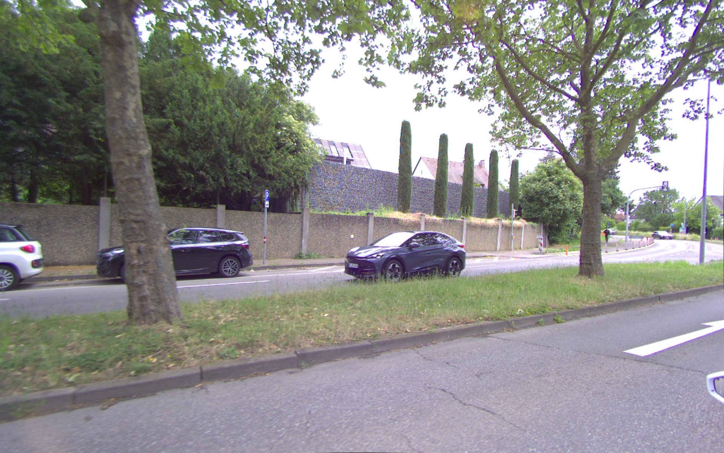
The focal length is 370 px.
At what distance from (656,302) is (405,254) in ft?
20.6

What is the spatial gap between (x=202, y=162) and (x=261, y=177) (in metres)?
3.23

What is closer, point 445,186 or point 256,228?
point 256,228

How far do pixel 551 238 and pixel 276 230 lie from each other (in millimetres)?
28059

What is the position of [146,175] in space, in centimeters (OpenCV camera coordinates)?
(-263, -62, 447)

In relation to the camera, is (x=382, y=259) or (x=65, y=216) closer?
(x=382, y=259)

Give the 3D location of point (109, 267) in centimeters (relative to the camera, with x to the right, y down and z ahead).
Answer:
(-713, 103, 1037)

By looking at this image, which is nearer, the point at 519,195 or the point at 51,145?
the point at 51,145

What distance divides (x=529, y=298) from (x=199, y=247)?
9.54 m

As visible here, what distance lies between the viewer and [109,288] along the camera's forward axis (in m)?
8.82

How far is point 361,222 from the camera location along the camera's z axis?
20.1 metres

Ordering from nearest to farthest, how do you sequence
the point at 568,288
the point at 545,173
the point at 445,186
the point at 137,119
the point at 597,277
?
the point at 137,119 < the point at 568,288 < the point at 597,277 < the point at 445,186 < the point at 545,173

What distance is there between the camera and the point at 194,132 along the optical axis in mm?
14519

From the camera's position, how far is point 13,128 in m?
11.3

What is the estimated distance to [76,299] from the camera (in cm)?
754

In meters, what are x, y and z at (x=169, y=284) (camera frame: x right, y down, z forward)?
(-2.48, 0.67, 4.73)

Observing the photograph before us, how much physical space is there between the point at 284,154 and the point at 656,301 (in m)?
14.5

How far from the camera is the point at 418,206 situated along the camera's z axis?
2720cm

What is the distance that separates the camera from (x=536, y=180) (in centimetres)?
3302

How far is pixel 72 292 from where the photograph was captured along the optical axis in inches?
329

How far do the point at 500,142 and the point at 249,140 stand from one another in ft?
39.3

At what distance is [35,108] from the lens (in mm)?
12207

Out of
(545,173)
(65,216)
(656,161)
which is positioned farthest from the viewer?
(545,173)
